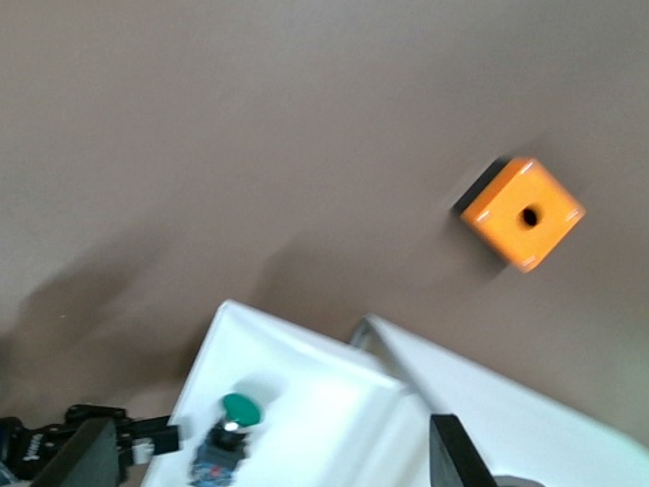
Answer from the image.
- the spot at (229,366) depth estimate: 45.9 centimeters
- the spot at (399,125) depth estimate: 51.9 centimeters
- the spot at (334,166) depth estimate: 51.9 centimeters
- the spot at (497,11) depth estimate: 50.8 centimeters
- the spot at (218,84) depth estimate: 48.7 centimeters
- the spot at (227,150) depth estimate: 50.1 centimeters
